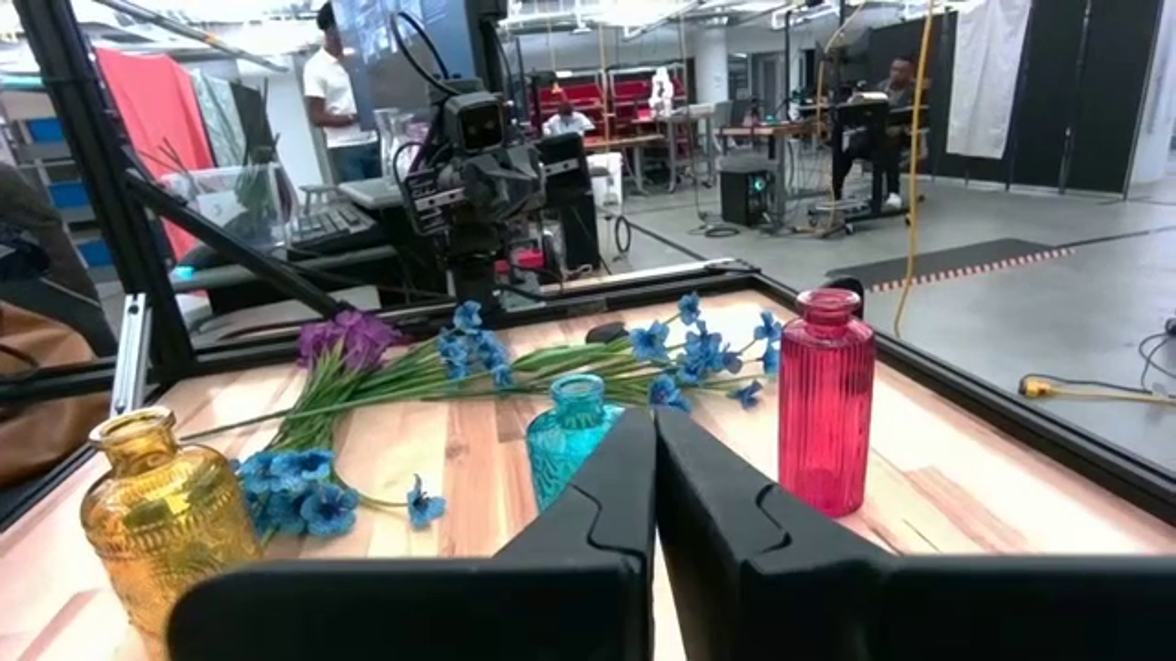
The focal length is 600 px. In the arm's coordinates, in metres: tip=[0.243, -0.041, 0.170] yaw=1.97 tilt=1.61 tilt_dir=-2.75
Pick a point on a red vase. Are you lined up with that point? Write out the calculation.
Red vase: at (827, 347)
Where the gripper would land, going straight down: below the picture
Gap right in the picture ≈ 0.112 m
Gap up in the picture ≈ 0.213 m
Picture right, in the arm's axes = (cos(yaw), sin(yaw)) = (cos(1.97), sin(1.97)) = (-0.389, 0.921)
Picture up, in the arm's axes = (-sin(yaw), cos(yaw)) = (-0.921, -0.389)
Move = gap right × picture right + gap up × picture up = 0.112 × (-0.389, 0.921) + 0.213 × (-0.921, -0.389) = (-0.240, 0.020) m
Target = tip + move = (0.243, -0.041) + (-0.240, 0.020) = (0.003, -0.021) m
Distance to move = √((-0.240)² + 0.020²) = 0.241 m
Lined up (within 0.02 m)? 0.241 ≥ 0.02, so no
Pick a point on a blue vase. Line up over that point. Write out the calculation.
Blue vase: at (570, 428)
Where the gripper would land, going straight down: below the picture
Gap right in the picture ≈ -0.033 m
Gap up in the picture ≈ 0.178 m
Picture right, in the arm's axes = (cos(yaw), sin(yaw)) = (cos(1.97), sin(1.97)) = (-0.389, 0.921)
Picture up, in the arm's axes = (-sin(yaw), cos(yaw)) = (-0.921, -0.389)
Move = gap right × picture right + gap up × picture up = -0.033 × (-0.389, 0.921) + 0.178 × (-0.921, -0.389) = (-0.151, -0.100) m
Target = tip + move = (0.243, -0.041) + (-0.151, -0.100) = (0.092, -0.141) m
Distance to move = √((-0.151)² + (-0.100)²) = 0.181 m
Lined up already (within 0.02 m)? 0.181 ≥ 0.02, so no
